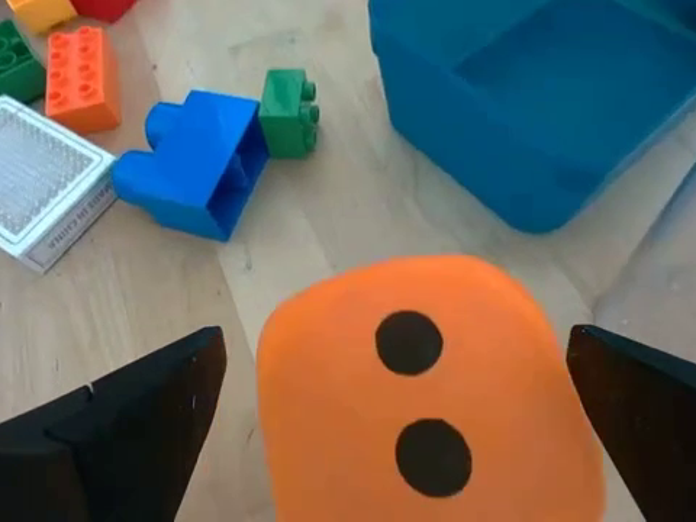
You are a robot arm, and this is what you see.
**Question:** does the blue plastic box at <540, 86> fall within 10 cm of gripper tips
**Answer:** no

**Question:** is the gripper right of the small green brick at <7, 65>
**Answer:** yes

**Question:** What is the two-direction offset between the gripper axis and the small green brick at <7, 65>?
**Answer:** 20.6 cm to the left, 6.7 cm up

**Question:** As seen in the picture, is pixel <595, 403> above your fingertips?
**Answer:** no

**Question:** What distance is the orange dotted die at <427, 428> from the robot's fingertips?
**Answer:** 2.1 cm

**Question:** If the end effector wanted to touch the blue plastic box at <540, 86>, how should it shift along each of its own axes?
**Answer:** 9.5 cm to the right, 5.6 cm up, 18.3 cm forward

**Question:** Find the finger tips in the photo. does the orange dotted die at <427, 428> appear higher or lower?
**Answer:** lower

